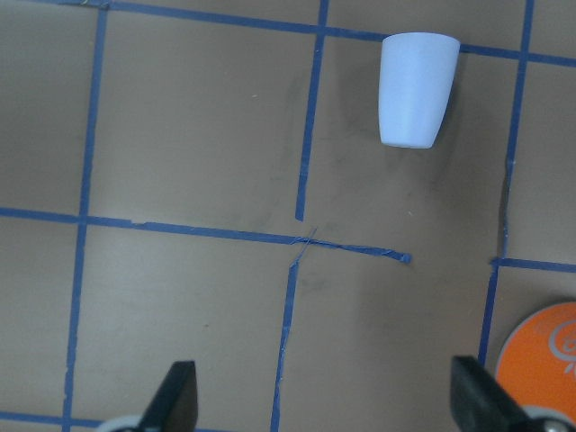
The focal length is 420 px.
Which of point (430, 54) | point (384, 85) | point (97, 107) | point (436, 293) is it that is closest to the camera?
point (430, 54)

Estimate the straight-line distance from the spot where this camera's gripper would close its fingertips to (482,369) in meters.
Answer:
0.06

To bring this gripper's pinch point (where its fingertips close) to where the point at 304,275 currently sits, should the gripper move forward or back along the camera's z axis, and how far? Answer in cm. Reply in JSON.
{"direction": "forward", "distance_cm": 33.3}

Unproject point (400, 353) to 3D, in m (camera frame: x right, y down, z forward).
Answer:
(0.134, 0.164, 0.505)

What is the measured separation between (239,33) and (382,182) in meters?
0.23

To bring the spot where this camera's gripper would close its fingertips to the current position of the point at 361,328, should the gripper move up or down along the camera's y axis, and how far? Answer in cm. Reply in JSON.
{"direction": "down", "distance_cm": 7.5}

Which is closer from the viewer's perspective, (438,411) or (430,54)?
(430,54)

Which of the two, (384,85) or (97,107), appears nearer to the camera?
(384,85)

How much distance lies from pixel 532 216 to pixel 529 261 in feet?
0.18

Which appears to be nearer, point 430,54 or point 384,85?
point 430,54

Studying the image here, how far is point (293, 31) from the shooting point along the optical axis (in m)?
0.47

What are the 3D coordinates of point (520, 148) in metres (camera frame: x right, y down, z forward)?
(0.273, -0.081, 0.493)

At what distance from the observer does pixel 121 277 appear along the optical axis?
0.48 m

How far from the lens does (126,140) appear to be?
0.47 m

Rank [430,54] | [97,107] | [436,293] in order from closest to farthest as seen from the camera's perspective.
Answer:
[430,54], [97,107], [436,293]

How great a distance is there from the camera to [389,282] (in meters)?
0.50

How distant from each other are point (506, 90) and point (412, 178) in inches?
5.90

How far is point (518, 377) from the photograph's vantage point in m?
0.47

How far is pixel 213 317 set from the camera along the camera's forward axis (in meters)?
0.49

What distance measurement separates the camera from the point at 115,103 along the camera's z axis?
470 mm

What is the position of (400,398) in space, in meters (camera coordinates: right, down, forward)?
(0.135, 0.221, 0.509)

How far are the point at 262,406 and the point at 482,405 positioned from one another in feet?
1.41

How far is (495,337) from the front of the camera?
0.51m

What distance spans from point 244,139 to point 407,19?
23.3cm

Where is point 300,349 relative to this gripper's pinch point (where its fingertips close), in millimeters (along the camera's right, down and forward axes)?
(1, 100, 339)

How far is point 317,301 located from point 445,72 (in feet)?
0.94

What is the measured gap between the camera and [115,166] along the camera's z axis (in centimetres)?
47.6
